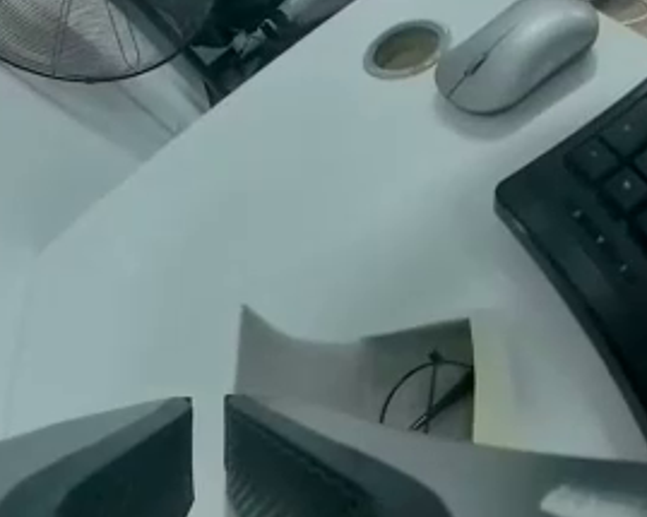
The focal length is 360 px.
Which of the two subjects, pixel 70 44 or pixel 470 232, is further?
pixel 70 44

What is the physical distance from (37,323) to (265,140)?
0.32m

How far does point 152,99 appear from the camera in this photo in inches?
40.76

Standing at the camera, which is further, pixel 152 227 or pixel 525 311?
pixel 152 227

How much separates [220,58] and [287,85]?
6.308ft

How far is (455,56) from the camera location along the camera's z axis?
0.686 ft

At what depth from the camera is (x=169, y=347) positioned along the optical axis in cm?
22.8

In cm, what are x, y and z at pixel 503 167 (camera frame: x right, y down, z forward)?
(9.4, -4.4, 18.8)

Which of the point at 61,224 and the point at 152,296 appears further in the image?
the point at 61,224

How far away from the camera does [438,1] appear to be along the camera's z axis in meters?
0.27

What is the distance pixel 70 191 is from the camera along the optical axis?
510mm

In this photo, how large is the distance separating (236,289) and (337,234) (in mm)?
72

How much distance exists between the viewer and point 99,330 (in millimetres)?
267

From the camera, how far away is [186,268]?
257 millimetres

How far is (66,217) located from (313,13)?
198.5 centimetres

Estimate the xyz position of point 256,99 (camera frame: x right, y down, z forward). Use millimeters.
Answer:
(-57, -149, 320)

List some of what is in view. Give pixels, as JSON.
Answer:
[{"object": "glasses case", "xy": [369, 354]}]

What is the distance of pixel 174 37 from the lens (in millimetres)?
793
